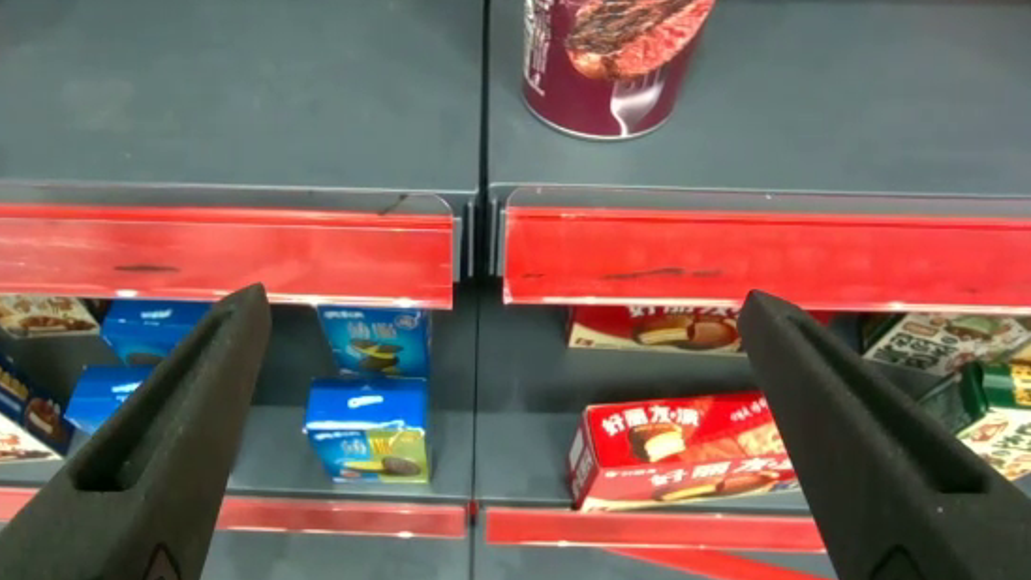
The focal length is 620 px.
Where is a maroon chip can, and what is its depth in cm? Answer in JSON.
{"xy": [611, 36], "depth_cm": 22.0}
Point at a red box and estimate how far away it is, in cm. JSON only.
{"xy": [661, 451], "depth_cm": 49.5}
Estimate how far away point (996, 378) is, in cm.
48.0
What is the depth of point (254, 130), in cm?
26.3
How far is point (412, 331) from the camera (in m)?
0.56
